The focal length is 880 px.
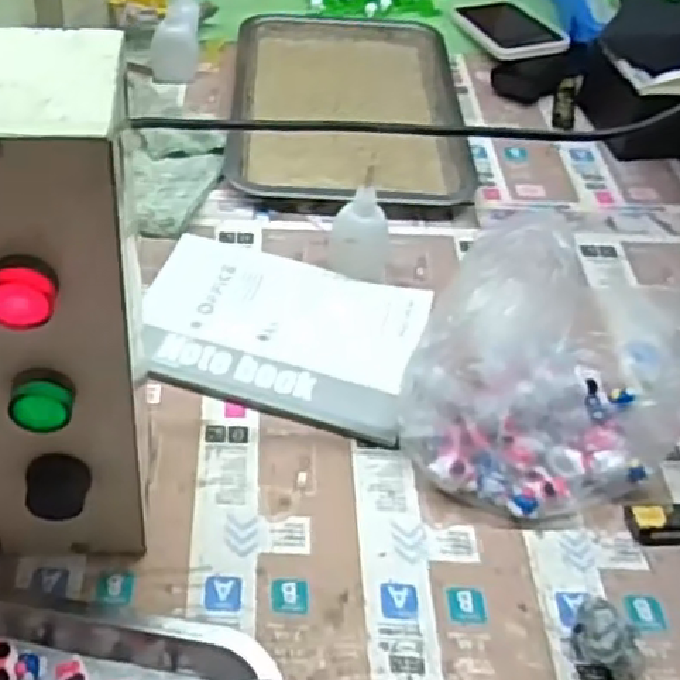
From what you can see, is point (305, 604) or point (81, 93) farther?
point (305, 604)

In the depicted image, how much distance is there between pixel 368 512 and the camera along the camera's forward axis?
537 mm

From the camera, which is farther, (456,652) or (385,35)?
(385,35)

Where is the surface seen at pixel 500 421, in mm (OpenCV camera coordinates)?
(95, 47, 555)

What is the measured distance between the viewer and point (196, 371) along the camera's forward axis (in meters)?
0.584

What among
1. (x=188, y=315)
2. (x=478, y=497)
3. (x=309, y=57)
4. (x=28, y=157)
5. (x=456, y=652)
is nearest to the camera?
(x=28, y=157)

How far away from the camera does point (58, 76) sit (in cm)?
31.8

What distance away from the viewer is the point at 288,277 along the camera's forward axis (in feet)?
2.146

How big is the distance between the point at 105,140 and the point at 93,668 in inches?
10.96

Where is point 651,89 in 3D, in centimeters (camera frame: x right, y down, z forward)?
(24.8, -20.3, 72.8)

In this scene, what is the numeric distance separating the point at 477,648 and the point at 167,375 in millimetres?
245

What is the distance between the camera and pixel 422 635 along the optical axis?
49.1 cm

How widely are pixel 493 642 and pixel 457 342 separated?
0.550 ft

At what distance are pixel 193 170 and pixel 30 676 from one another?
41.8cm

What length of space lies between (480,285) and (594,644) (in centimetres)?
20.0

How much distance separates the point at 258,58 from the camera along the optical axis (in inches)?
33.46

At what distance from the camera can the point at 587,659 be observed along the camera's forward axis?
486 mm

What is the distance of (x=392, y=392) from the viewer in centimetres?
58.0

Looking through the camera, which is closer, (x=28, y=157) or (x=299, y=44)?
(x=28, y=157)

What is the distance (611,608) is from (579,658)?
32mm

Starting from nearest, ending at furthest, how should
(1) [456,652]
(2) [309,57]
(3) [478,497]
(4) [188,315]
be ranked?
1. (1) [456,652]
2. (3) [478,497]
3. (4) [188,315]
4. (2) [309,57]

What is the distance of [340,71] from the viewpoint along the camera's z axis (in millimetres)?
859

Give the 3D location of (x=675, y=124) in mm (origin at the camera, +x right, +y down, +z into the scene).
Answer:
(257, -168, 705)
